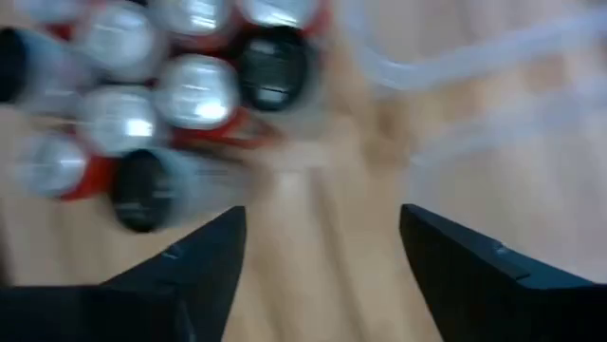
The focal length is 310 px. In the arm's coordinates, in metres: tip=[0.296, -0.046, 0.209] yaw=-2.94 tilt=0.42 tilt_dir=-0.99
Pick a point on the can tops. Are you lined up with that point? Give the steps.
Can tops: pixel (194, 90)
Going straight down, the gripper lands at: (348, 195)
Gap right in the image ≈ -0.108 m
Gap up in the image ≈ 0.080 m
Image right, in the arm's axes = (cos(yaw), sin(yaw)) = (cos(-2.94), sin(-2.94)) = (-0.980, -0.200)
Image up, in the arm's axes = (-sin(yaw), cos(yaw)) = (0.200, -0.980)
Move = gap right * image right + gap up * image up = -0.108 * (-0.980, -0.200) + 0.080 * (0.200, -0.980) = (0.122, -0.057) m
New position = tip + move = (0.296, -0.046) + (0.122, -0.057) = (0.418, -0.103) m
Length of the move = sqrt(0.122^2 + (-0.057)^2) = 0.135 m
Lined up (within 0.02 m)? 0.135 >= 0.02, so no
